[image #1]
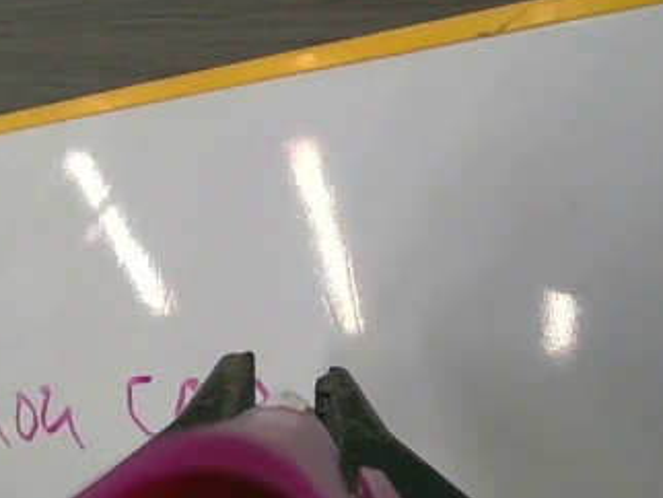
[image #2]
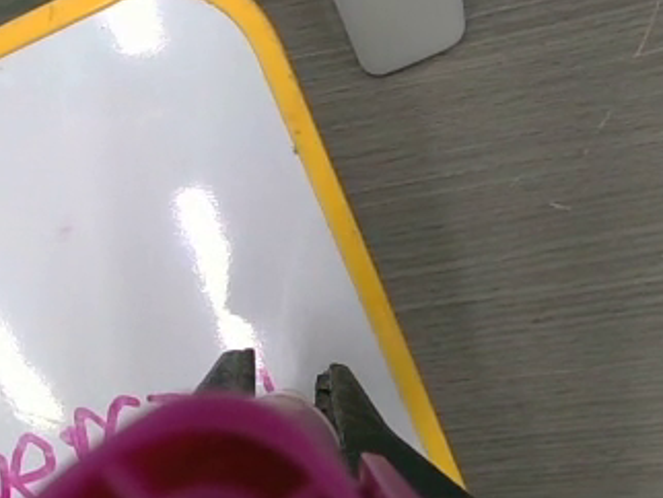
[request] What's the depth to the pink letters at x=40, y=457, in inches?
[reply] 8 inches
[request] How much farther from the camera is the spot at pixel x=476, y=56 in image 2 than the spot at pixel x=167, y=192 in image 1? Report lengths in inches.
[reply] 4 inches
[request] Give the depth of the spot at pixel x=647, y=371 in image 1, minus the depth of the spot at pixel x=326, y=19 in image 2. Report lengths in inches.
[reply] -7 inches
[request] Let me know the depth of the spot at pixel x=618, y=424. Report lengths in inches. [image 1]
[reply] 7 inches
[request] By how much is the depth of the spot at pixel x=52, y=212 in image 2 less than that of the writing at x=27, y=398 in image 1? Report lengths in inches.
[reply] 4 inches
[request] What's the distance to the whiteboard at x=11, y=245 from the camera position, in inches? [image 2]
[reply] 7 inches
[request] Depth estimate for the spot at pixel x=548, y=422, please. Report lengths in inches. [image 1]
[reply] 8 inches
